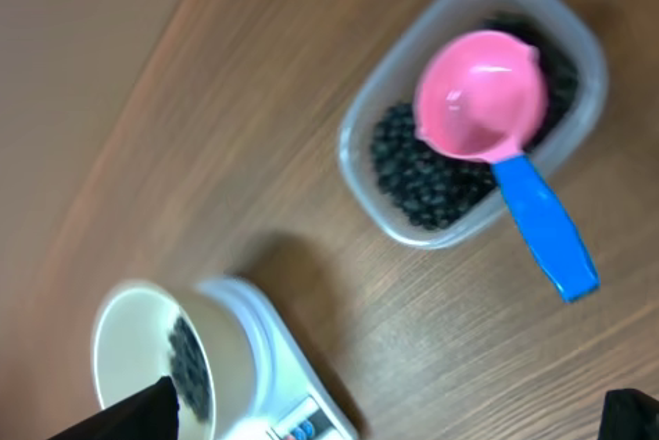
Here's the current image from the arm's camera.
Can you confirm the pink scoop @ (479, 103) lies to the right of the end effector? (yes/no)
yes
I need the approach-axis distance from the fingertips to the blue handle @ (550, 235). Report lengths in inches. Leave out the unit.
5.5
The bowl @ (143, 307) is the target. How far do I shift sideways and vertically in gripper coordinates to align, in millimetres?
left 240; down 159
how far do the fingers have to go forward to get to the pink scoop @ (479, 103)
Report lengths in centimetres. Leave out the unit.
21.1
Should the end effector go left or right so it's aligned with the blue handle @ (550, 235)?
right
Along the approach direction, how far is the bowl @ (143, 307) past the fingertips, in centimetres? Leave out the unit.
28.5
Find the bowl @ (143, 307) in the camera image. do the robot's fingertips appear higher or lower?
lower
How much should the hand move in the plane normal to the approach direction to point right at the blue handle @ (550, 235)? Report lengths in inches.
right 3.1; down 0.8
